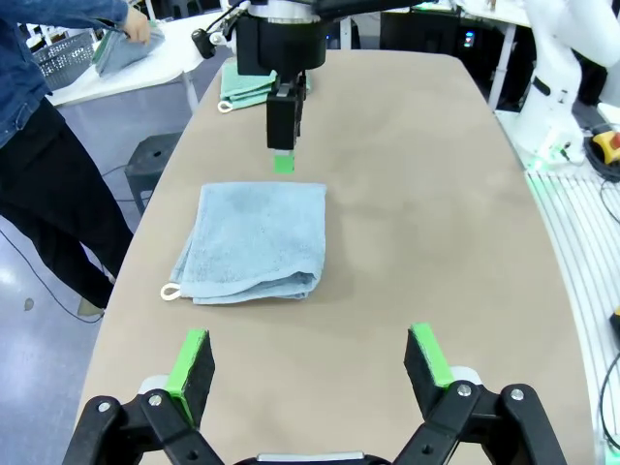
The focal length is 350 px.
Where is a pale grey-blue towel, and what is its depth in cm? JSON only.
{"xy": [254, 241], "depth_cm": 44.7}
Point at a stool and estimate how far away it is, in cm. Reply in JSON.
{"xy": [155, 160], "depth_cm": 132.4}
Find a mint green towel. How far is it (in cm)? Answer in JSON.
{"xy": [244, 86], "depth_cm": 66.2}
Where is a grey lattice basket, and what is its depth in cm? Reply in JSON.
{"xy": [69, 53], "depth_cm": 88.3}
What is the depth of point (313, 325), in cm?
37.4
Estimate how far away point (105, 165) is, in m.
2.047
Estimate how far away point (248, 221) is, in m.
0.467
